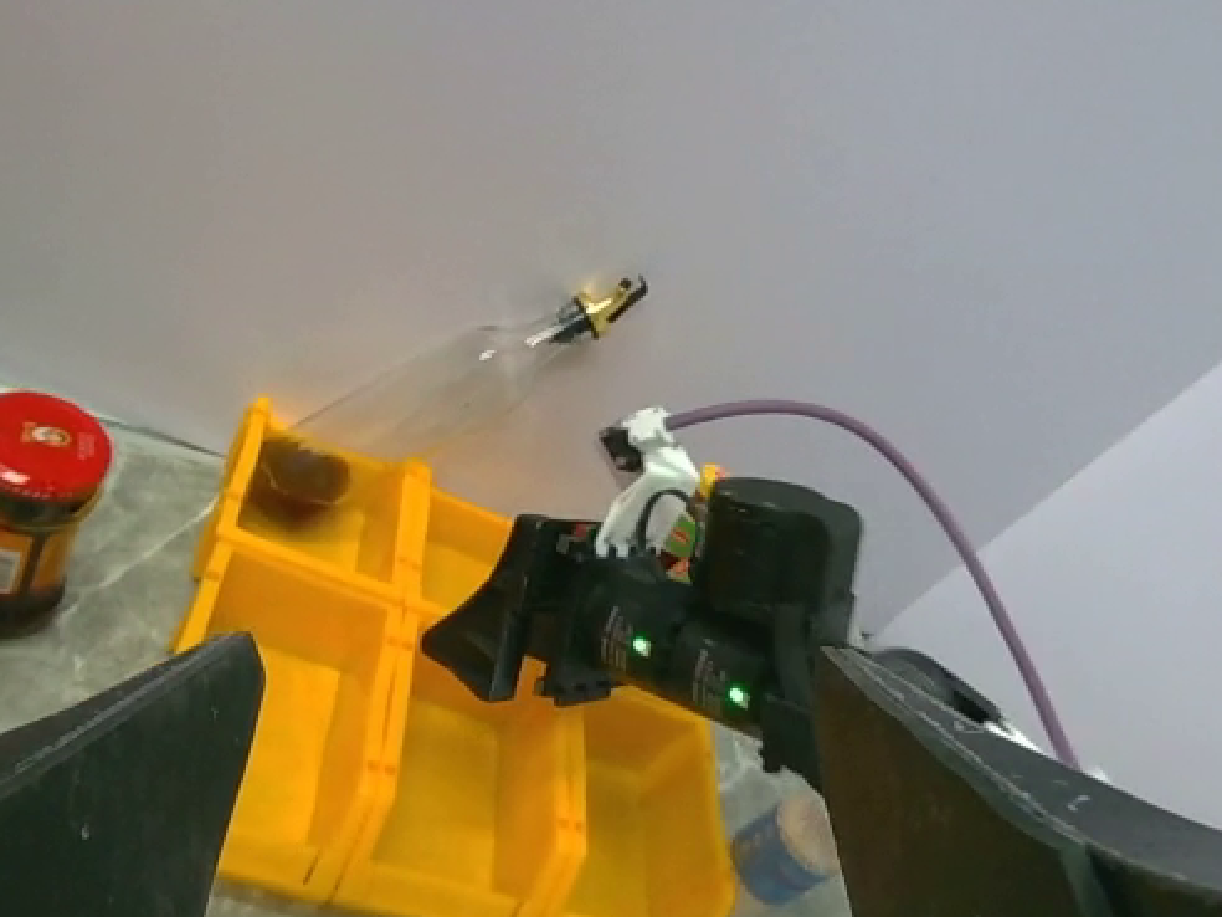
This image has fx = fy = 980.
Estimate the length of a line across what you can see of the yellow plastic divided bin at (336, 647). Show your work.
Physical size ≈ 18.1 cm
Opposite edges: (264, 885), (301, 572)
Size in the image = sqrt((301 - 264)^2 + (885 - 572)^2) = 315 px
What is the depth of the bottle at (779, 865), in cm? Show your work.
Physical size ≈ 5.7 cm
Opposite edges: (752, 822), (798, 896)
Size in the image = sqrt((798 - 752)^2 + (896 - 822)^2) = 87 px
Distance from the camera = focal length * physical size / size in the image = 980 * 5.7 / 87 = 64.2 cm
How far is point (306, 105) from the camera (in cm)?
55.1
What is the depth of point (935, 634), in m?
1.02
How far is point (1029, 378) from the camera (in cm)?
82.7
